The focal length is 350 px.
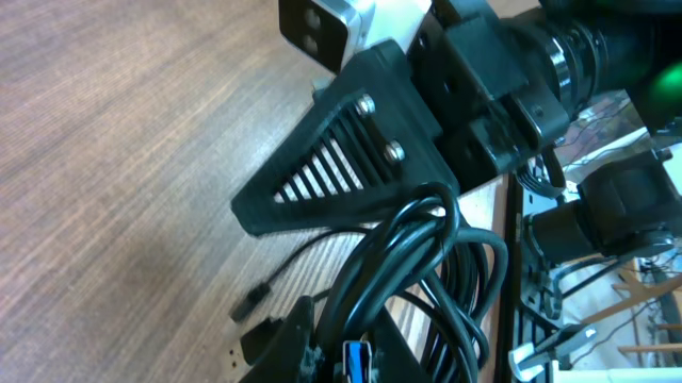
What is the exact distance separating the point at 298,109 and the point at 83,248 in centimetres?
21.3

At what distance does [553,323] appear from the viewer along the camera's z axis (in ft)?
1.19

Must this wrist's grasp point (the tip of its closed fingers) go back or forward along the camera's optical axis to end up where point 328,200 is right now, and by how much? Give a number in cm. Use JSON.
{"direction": "forward", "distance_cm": 3.4}

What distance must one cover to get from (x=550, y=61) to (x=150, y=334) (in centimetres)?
24.9

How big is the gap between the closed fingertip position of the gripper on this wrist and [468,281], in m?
0.05

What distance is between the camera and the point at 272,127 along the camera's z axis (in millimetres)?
318

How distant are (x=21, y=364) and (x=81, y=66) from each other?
199 mm

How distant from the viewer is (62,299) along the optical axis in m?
0.19

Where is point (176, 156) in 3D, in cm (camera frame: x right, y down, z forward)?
(-12.5, -2.7, 26.1)

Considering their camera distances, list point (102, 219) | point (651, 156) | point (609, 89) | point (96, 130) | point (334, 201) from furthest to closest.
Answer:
point (651, 156), point (96, 130), point (102, 219), point (609, 89), point (334, 201)

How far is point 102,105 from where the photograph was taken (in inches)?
9.80

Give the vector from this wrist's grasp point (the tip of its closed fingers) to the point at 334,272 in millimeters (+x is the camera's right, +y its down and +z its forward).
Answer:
(-5, 33, 191)

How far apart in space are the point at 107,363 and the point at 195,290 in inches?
2.32

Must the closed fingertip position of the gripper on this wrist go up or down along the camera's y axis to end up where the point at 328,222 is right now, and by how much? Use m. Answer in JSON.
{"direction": "up", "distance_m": 0.022}

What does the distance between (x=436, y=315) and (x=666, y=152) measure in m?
0.32

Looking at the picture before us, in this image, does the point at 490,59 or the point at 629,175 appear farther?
the point at 629,175

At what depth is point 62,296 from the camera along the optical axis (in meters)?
0.19

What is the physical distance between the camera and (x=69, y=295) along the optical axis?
0.639 feet

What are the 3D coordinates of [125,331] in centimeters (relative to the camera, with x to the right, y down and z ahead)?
(-12.7, 8.2, 20.1)

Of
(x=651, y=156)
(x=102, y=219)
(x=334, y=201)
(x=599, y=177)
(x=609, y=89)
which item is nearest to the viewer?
(x=334, y=201)

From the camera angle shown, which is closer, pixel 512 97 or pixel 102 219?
pixel 512 97

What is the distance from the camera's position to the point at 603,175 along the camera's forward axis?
33.0 centimetres

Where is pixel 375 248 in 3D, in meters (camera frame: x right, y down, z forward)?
(0.009, 0.015, 0.094)

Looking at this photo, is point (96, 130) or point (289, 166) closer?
point (289, 166)

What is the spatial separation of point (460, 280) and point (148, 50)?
302 millimetres

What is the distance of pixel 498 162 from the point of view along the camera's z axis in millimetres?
106

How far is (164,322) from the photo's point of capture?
0.21 meters
